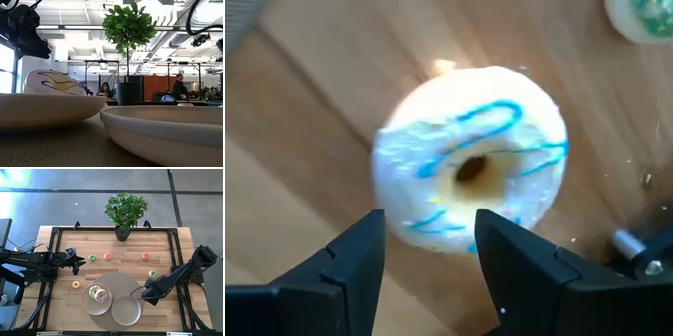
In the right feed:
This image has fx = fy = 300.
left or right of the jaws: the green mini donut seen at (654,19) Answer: My answer: right.
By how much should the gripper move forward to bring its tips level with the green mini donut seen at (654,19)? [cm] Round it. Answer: Still 3 centimeters.
